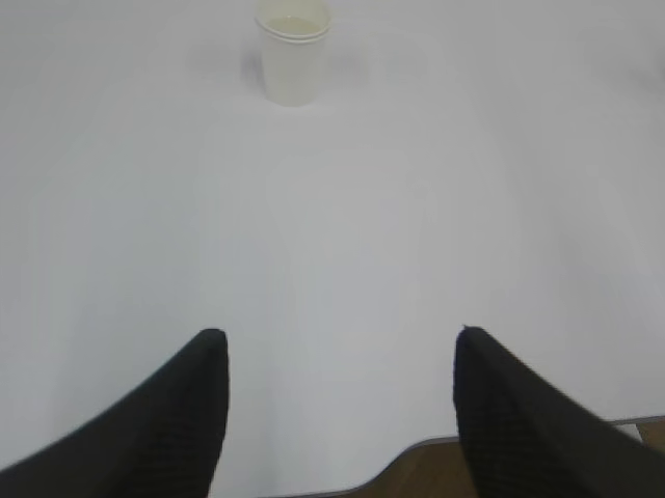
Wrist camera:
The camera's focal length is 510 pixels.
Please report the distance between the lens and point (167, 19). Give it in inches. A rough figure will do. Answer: 23 in
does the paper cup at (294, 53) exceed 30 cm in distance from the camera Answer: Yes
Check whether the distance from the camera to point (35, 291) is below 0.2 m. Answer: No
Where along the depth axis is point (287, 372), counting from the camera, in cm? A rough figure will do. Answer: 36 cm
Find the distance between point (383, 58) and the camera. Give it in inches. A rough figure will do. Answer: 23 in
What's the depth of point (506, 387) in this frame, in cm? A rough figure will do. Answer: 9 cm
